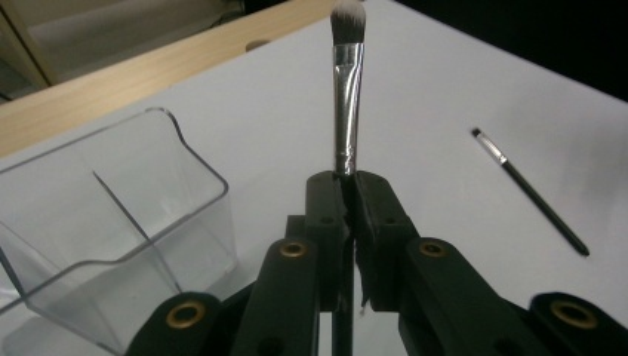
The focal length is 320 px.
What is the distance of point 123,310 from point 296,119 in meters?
0.225

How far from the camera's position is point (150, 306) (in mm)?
169

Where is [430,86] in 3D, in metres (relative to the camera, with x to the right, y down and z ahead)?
(0.141, -0.112, 0.392)

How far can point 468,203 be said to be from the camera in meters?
0.284

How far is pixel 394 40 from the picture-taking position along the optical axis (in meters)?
0.453

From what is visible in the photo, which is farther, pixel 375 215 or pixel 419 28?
pixel 419 28

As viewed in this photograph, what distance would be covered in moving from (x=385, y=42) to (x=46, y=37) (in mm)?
1642

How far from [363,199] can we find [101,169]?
0.469 feet

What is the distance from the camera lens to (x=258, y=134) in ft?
1.003

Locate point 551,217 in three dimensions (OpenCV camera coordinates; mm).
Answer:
(210, 35, 282)

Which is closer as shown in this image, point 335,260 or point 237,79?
point 335,260

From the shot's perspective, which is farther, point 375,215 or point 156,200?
point 156,200

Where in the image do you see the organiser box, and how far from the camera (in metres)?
(111, 223), 0.185 metres

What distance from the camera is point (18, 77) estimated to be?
1257 millimetres

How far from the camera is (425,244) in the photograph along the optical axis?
7.3 centimetres

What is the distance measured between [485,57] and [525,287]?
1.121ft

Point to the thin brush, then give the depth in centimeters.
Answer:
(529, 192), 29.7 centimeters

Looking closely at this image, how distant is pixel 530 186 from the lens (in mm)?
301

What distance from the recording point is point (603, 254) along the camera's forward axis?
267 millimetres
